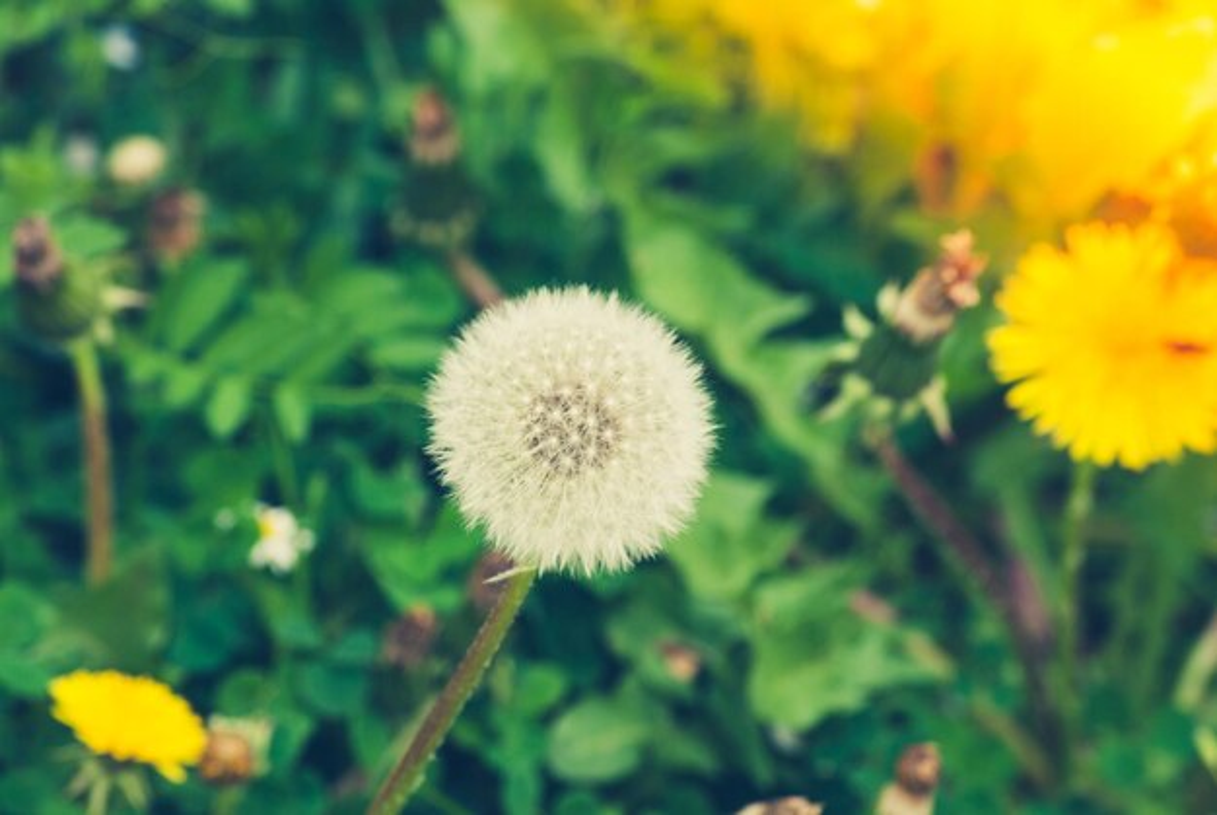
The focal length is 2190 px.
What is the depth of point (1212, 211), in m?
0.390
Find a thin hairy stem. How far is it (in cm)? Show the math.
Location: (984, 584)
Opposite edges: (887, 432), (1062, 747)
Size in pixels = sqrt((1062 - 887)^2 + (747 - 432)^2) = 360 px
Actual size: about 7.0 cm
Depth = focal length * actual size / size in pixels = 2190 * 7.0 / 360 = 42.6 cm
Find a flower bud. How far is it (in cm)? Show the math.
Location: (904, 341)
Opposite edges: (836, 413), (971, 234)
Size in pixels = sqrt((971 - 836)^2 + (413 - 234)^2) = 224 px
Actual size: about 3.9 cm
Depth = focal length * actual size / size in pixels = 2190 * 3.9 / 224 = 38.1 cm
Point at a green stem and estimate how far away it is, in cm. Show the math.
Location: (94, 461)
Opposite edges: (86, 341), (104, 580)
Size in pixels = sqrt((104 - 86)^2 + (580 - 341)^2) = 240 px
Actual size: about 4.5 cm
Depth = focal length * actual size / size in pixels = 2190 * 4.5 / 240 = 41.1 cm
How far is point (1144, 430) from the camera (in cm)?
37.2
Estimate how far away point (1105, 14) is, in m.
0.425
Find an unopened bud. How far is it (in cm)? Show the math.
Location: (434, 179)
Opposite edges: (432, 88), (438, 248)
Size in pixels = sqrt((438 - 432)^2 + (248 - 88)^2) = 160 px
Actual size: about 3.3 cm
Depth = focal length * actual size / size in pixels = 2190 * 3.3 / 160 = 45.2 cm
